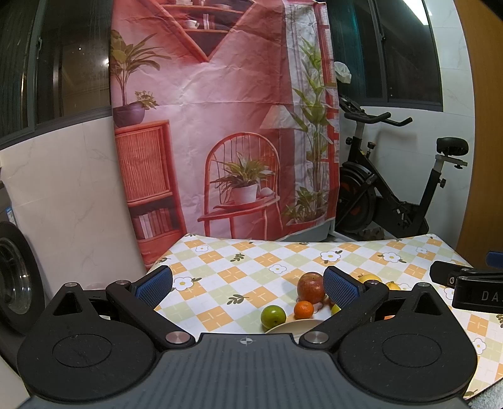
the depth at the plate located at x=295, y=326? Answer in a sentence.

Relative to the camera, the plate located at x=295, y=326 sits at a depth of 14.1 in.

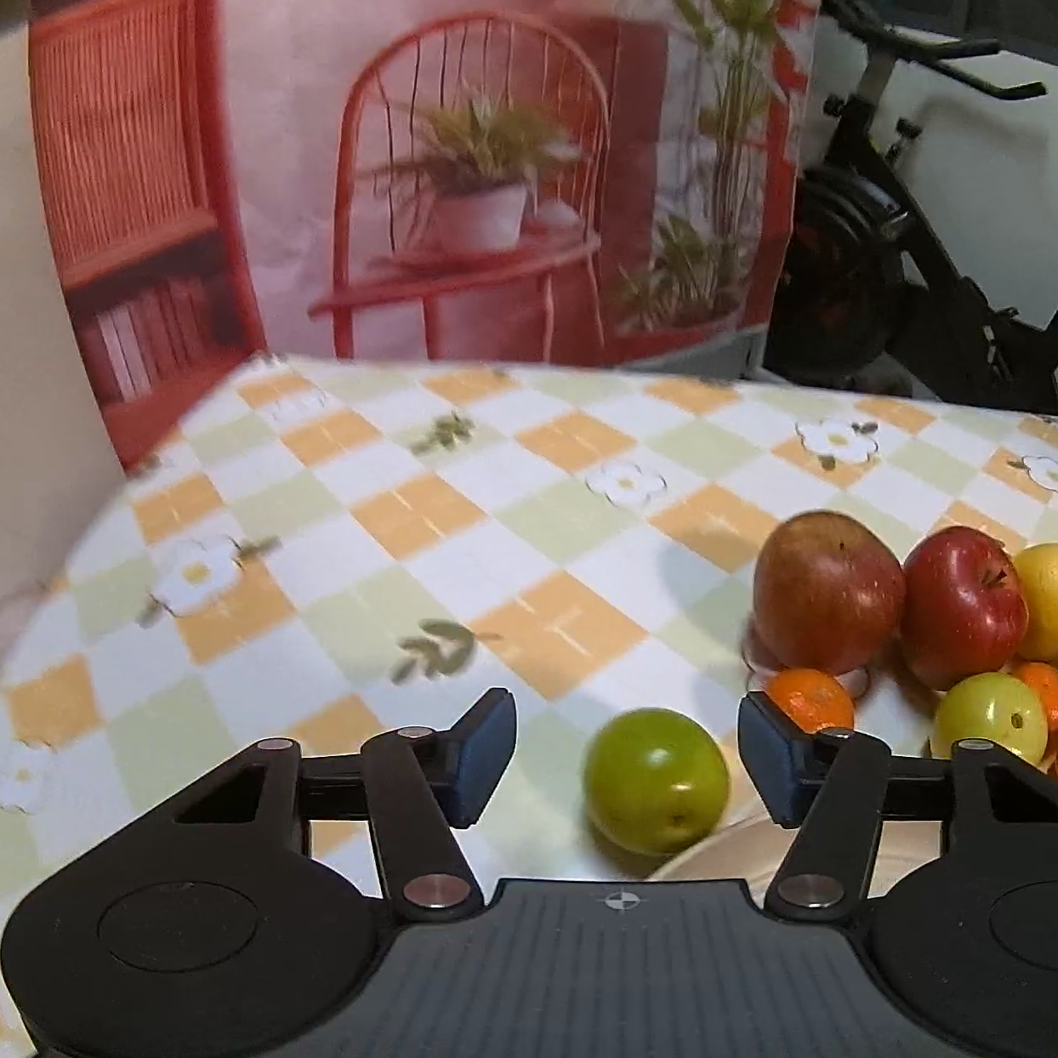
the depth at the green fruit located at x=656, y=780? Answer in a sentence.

Relative to the camera, the green fruit located at x=656, y=780 sits at a depth of 6.8 in.

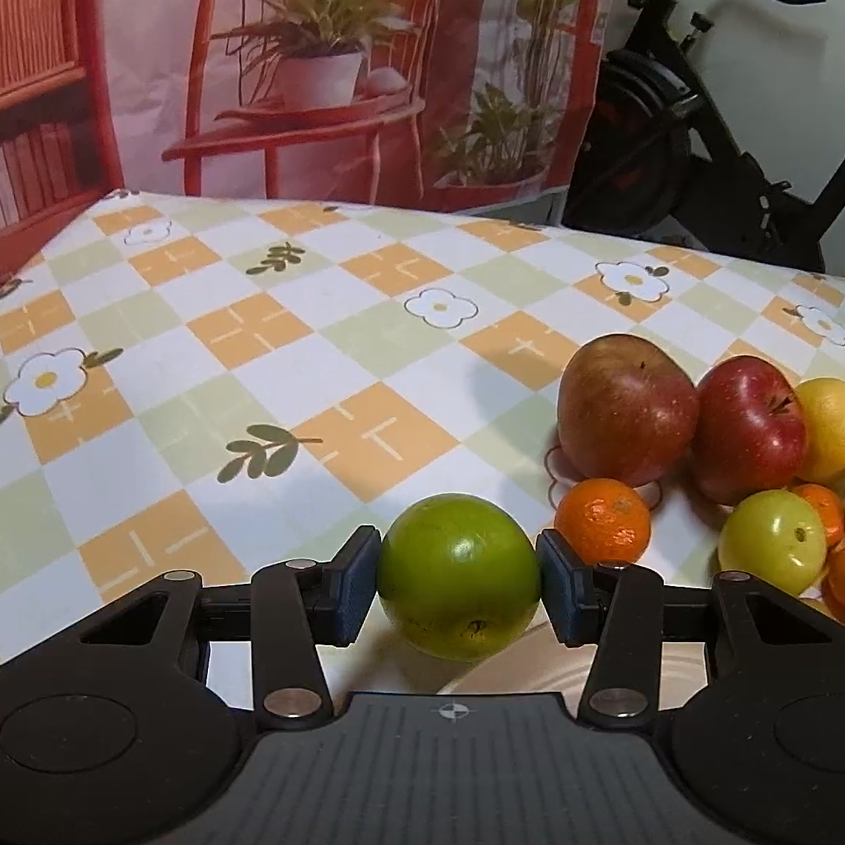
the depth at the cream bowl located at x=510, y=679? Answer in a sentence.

Relative to the camera, the cream bowl located at x=510, y=679 sits at a depth of 5.9 in.

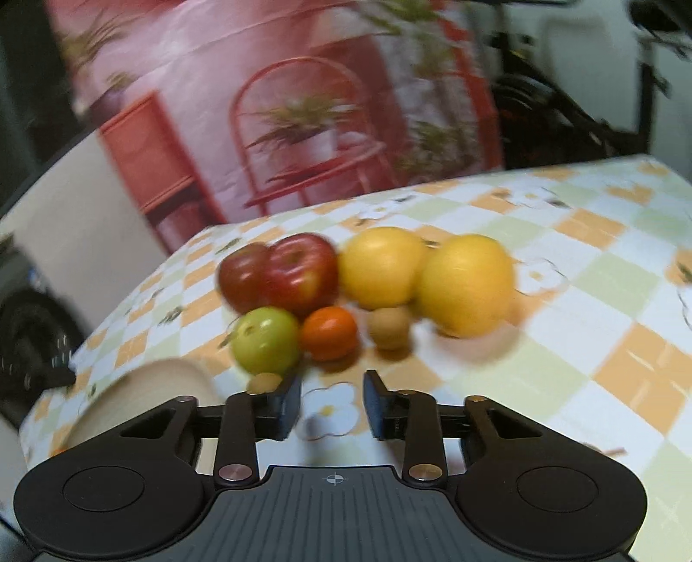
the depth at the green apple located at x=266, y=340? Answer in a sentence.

Relative to the camera, the green apple located at x=266, y=340 sits at a depth of 7.4 in.

